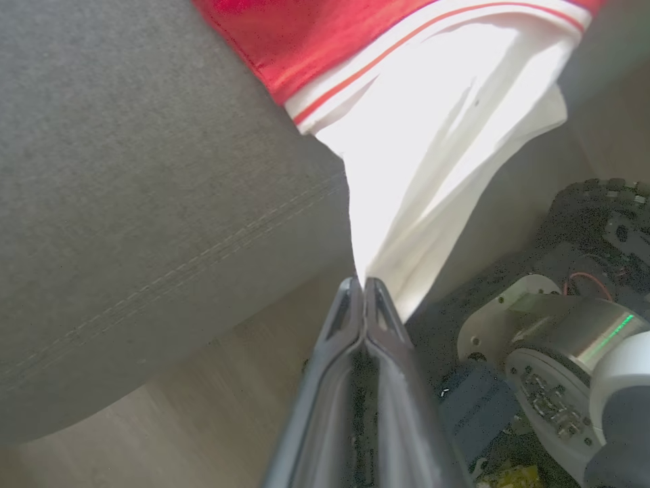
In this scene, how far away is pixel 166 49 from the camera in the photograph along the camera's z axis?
155mm

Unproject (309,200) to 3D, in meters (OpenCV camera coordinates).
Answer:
(-0.008, -0.024, 0.186)

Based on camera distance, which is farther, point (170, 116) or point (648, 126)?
point (648, 126)

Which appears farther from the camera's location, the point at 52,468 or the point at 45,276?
the point at 52,468

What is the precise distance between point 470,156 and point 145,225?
14.5cm

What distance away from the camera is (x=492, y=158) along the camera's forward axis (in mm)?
121

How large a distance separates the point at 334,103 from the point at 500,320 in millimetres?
364

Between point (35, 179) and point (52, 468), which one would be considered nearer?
point (35, 179)

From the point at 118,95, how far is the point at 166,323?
0.111m

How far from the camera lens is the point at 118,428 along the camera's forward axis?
451 millimetres

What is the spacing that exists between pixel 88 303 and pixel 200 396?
361 mm

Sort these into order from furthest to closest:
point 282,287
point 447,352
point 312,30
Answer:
point 447,352, point 282,287, point 312,30

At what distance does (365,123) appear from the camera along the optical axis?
13.6 cm

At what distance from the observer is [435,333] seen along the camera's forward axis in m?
0.422

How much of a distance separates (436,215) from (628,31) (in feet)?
0.994

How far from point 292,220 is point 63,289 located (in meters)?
0.108

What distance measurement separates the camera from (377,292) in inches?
3.70

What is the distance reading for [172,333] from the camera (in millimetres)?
193

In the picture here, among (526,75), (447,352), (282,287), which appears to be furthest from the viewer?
(447,352)

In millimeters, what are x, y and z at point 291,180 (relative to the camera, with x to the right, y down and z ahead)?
(-17, -33, 179)

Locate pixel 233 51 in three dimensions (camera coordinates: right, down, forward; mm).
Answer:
(-42, -90, 162)

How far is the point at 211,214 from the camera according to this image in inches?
6.69

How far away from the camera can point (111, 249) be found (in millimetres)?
159
